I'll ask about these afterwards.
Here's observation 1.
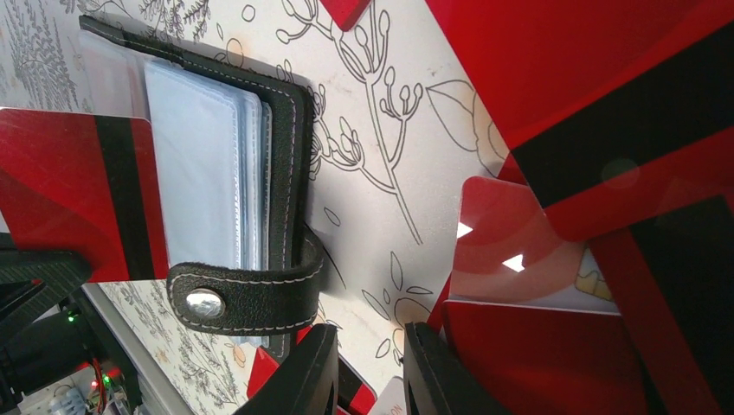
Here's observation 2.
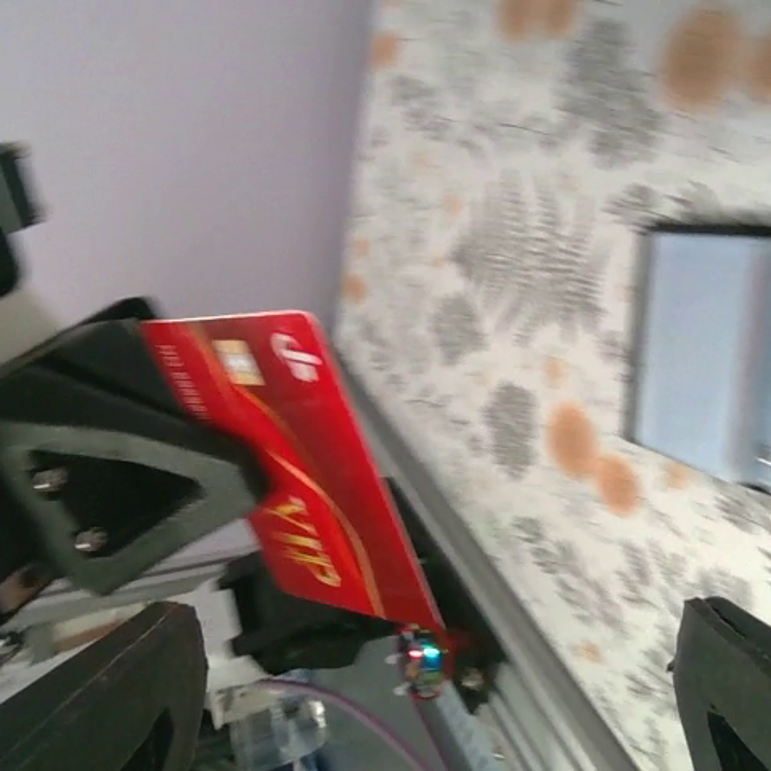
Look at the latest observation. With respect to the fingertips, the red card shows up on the left side of the frame.
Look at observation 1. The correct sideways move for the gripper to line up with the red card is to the left.
